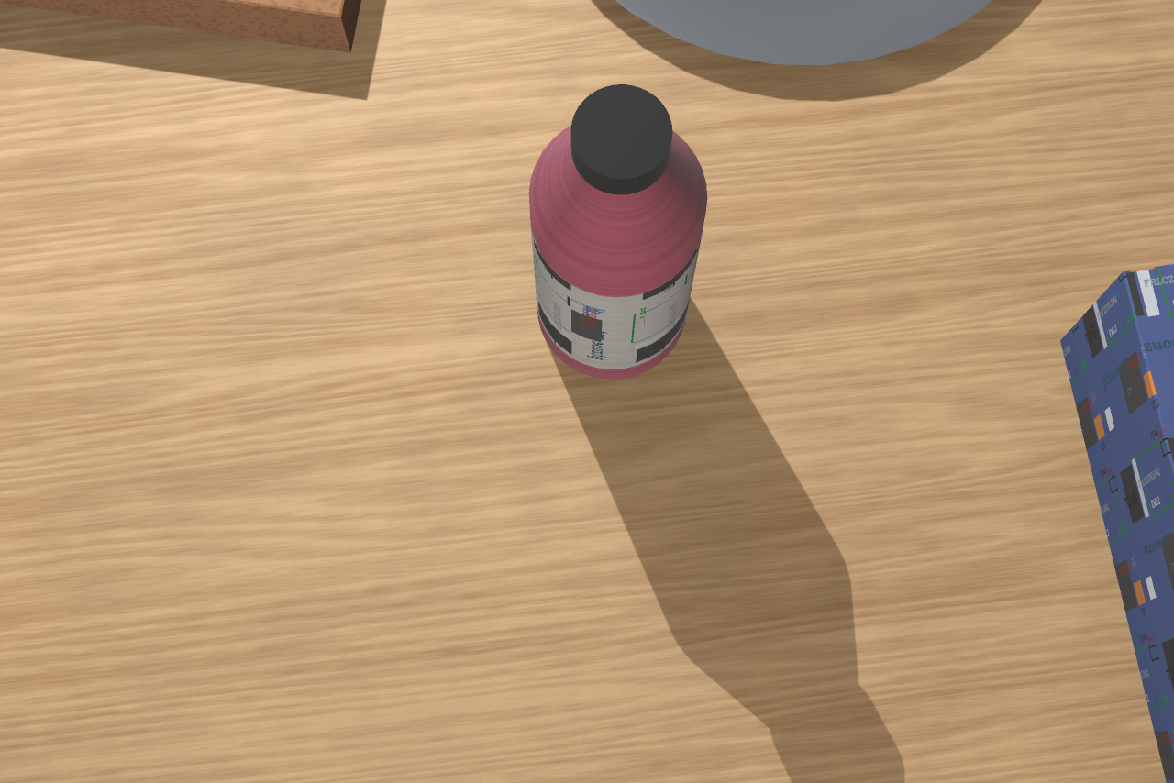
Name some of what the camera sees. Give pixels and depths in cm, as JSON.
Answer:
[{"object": "bottle", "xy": [615, 234], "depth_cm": 57.0}]

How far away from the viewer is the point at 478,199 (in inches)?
28.43

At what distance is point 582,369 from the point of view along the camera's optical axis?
0.699 meters

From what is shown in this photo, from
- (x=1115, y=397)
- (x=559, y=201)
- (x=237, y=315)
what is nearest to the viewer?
(x=559, y=201)

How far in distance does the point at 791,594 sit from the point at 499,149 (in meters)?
0.208

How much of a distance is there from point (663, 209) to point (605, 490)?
15.7cm

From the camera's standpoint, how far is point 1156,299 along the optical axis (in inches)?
24.54

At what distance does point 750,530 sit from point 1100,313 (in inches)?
5.88

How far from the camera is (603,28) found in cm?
74.1

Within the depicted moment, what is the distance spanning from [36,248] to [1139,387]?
0.416m

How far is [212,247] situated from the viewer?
0.717m

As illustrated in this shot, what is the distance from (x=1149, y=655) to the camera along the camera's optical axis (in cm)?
66.2

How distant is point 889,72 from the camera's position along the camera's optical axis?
2.416 ft

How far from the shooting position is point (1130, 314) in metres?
0.625

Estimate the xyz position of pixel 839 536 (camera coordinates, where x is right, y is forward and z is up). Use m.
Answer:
(0.095, 0.689, -0.054)

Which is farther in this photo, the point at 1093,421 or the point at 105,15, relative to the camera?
the point at 105,15

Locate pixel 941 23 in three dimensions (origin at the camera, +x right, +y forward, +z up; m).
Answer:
(0.140, 0.726, 0.145)

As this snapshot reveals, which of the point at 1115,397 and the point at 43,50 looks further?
the point at 43,50
